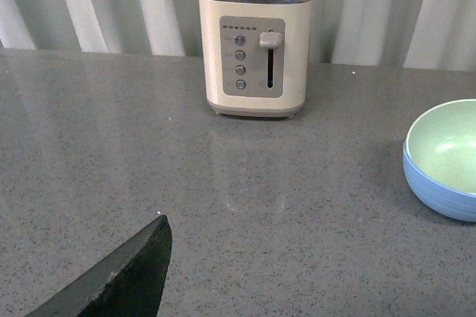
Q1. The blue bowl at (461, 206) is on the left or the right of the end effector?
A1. right

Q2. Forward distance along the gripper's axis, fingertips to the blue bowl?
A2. 7.7 inches

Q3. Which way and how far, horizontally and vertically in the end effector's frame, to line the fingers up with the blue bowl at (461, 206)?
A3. 6.1 inches right; 5.8 inches down

